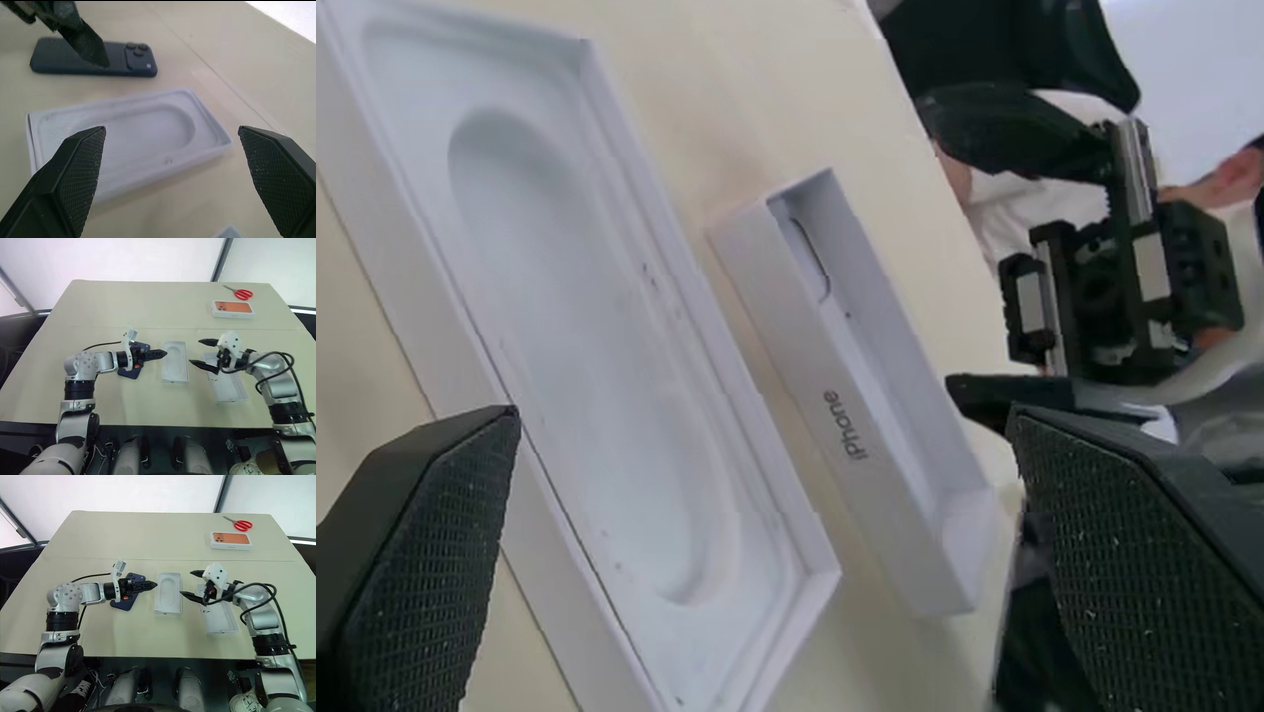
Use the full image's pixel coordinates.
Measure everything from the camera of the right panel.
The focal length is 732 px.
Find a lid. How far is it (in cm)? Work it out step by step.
Pixel: (875, 457)
Endpoints: (767, 198), (977, 598)
Apparent span = √((977 - 767)² + (598 - 198)²) = 452 px
True span ≈ 19.4 cm
Depth = focal length · true span / apparent span = 732 · 19.4 / 452 = 31.4 cm
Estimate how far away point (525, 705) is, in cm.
14.3
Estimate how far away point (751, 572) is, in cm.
21.4
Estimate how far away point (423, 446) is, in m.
0.080
